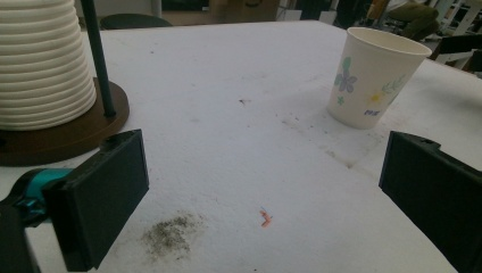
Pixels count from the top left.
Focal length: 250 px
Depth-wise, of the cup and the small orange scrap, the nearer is the small orange scrap.
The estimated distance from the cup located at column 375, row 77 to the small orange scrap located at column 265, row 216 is 153mm.
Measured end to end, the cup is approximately 96mm.
